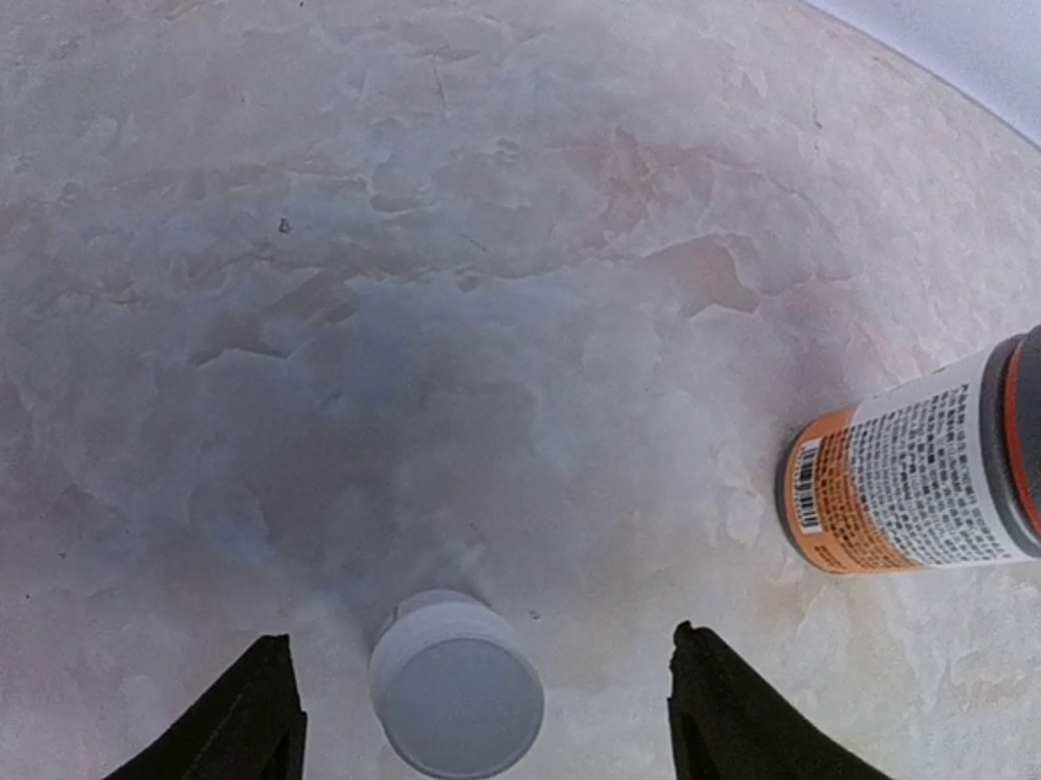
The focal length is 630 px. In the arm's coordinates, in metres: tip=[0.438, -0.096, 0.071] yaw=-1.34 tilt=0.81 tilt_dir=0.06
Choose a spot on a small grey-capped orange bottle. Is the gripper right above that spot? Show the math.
Small grey-capped orange bottle: pixel (918, 478)
Where the gripper would land: (443, 632)
Gap right in the picture ≈ 0.102 m
Gap up in the picture ≈ 0.027 m
Picture right, in the arm's axes = (cos(yaw), sin(yaw)) = (cos(-1.34), sin(-1.34)) = (0.229, -0.973)
Picture up, in the arm's axes = (-sin(yaw), cos(yaw)) = (0.973, 0.229)
Move = gap right × picture right + gap up × picture up = 0.102 × (0.229, -0.973) + 0.027 × (0.973, 0.229) = (0.050, -0.093) m
Target = tip + move = (0.438, -0.096) + (0.050, -0.093) = (0.488, -0.189) m
Length of the move = √(0.050² + (-0.093)²) = 0.106 m
Lined up (within 0.02 m)? 0.106 ≥ 0.02, so no
